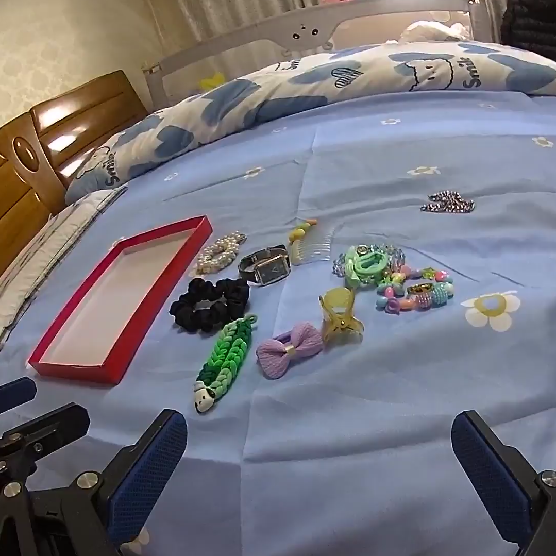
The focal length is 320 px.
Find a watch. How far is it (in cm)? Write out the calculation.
Position in the image: (264, 267)
Endpoints: (240, 276), (288, 258)
Size in the image = sqrt((288 - 240)^2 + (276 - 258)^2) = 51 px
Real size ≈ 5.5 cm
Distance from the camera = focal length * real size / size in the image = 320 * 5.5 / 51 = 34.5 cm
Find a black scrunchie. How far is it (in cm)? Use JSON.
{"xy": [227, 295], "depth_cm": 30.0}
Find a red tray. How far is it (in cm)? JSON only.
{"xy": [93, 341], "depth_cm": 33.8}
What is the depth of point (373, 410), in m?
0.193
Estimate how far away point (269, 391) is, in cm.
22.0
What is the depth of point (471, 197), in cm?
35.0
